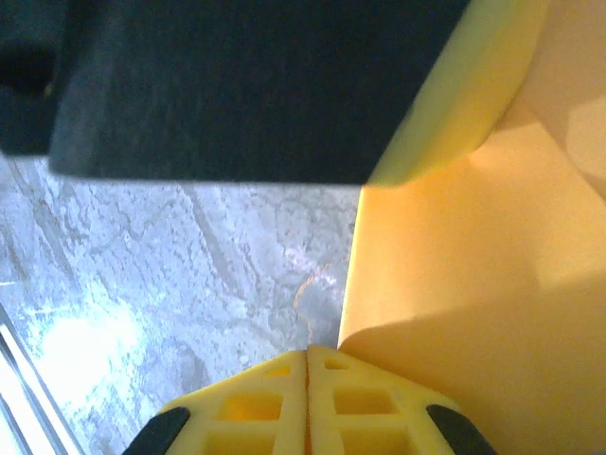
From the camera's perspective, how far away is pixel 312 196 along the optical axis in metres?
0.094

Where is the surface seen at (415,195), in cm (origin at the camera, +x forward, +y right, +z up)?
(7.9, 2.4, 0.7)

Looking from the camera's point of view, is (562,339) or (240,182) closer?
(240,182)

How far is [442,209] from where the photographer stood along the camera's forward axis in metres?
0.076

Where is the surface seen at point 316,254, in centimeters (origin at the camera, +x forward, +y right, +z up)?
(9.4, 0.3, -0.7)

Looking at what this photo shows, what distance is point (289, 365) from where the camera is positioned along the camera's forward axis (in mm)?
81

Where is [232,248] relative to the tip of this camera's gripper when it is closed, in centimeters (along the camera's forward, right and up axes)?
(1.5, -2.2, 2.9)

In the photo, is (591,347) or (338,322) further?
(338,322)

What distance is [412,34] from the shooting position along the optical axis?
0.123ft

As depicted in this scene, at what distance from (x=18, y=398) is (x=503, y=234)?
24.3 centimetres

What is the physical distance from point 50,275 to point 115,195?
64 millimetres

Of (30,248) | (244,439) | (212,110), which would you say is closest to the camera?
(212,110)

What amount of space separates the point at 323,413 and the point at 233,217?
6.2 centimetres

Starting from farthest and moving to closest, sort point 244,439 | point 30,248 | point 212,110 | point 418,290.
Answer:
point 30,248
point 418,290
point 244,439
point 212,110

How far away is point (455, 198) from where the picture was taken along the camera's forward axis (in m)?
0.075

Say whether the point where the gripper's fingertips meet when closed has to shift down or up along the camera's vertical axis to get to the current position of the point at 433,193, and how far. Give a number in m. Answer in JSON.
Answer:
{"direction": "up", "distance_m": 0.043}

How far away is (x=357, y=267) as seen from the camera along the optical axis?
0.283 ft

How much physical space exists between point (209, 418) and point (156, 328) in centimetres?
7.7

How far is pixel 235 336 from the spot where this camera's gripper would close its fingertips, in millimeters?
27

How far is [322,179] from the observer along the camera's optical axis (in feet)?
0.141

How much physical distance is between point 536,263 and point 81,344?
0.169 meters

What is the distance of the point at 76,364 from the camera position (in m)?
0.160

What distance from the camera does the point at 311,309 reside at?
95mm

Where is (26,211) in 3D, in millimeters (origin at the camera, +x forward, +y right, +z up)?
(177, -134, 8)

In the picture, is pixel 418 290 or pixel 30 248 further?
pixel 30 248

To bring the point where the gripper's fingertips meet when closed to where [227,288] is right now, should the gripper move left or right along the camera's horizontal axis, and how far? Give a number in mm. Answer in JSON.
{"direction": "left", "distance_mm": 24}

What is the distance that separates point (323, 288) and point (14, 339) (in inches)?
7.49
